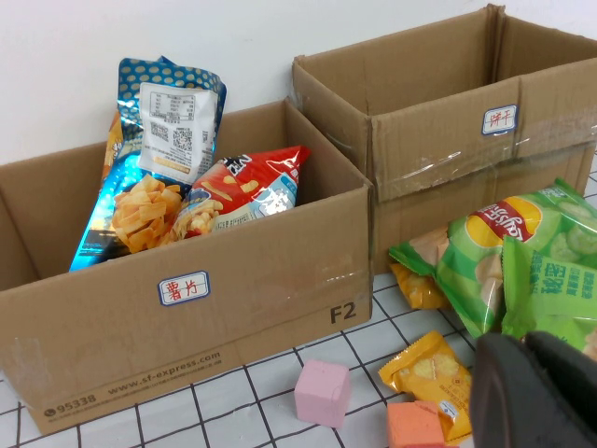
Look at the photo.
Question: How far off is the green bags at (522, 253) from whoever took this picture in cm? Say it as you would aloud.
Answer: Forty-six centimetres.

Question: Tell me the distance between the camera and pixel (210, 172). (Unit: cm) Say it as you would aloud.
Answer: Fifty-four centimetres.

Question: How far is it from the green bags at (522, 253) over to pixel (39, 427) in cm? Say it as you would aloud.
Answer: Forty-two centimetres.

Question: Is the distance from the camera to pixel (521, 249) greater than the distance to pixel (520, 377)? Answer yes or no.
Answer: Yes.

